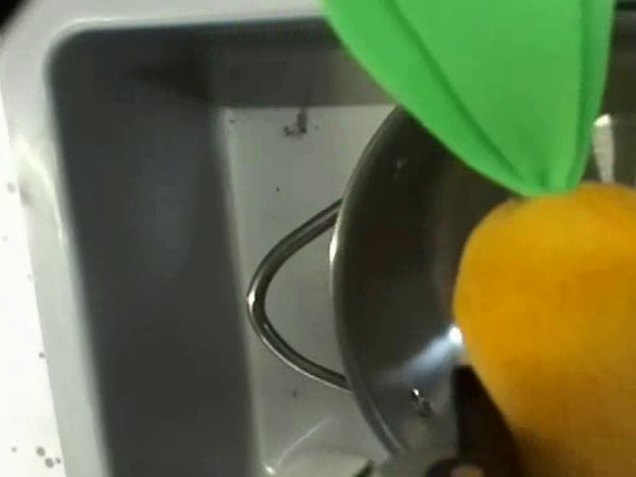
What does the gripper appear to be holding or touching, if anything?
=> It appears to be at a fuzzy orange object, though the blur makes it hard to tell whether it is gripping it.
What distance is the surface at (85, 429) from the camera at?
=> 26.5 cm
How do the surface at (303, 114) and the spot at pixel (596, 311) compare, which is closer to the camera?
=> the spot at pixel (596, 311)
Distance of the surface at (264, 418) from the lens?
=> 31.0 cm
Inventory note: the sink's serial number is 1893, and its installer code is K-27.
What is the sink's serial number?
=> It is 1893.
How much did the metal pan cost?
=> The photo can't tell.
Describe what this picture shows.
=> A close view down into a grey sink shows a shiny metal pan with a loop handle, partly covered by a fuzzy orange object and a smooth green pointed piece.
